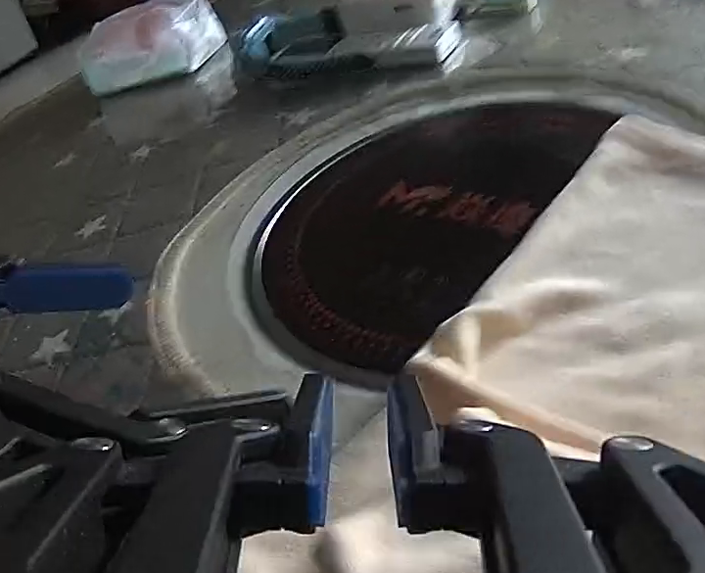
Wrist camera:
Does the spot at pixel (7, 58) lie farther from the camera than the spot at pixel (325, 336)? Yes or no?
yes
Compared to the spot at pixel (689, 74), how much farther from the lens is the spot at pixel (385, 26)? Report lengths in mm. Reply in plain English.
The spot at pixel (385, 26) sits 149 mm further back.
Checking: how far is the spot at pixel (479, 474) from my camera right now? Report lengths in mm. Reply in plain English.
Roughly 93 mm.
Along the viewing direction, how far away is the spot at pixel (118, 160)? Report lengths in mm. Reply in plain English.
Roughly 537 mm.
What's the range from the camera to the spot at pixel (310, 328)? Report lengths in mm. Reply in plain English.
It's roughly 327 mm from the lens.
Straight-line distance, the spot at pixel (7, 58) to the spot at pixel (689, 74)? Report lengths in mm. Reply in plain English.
Somewhere around 4272 mm.
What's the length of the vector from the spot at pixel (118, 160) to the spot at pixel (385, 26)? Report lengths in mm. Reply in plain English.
Looks like 235 mm.
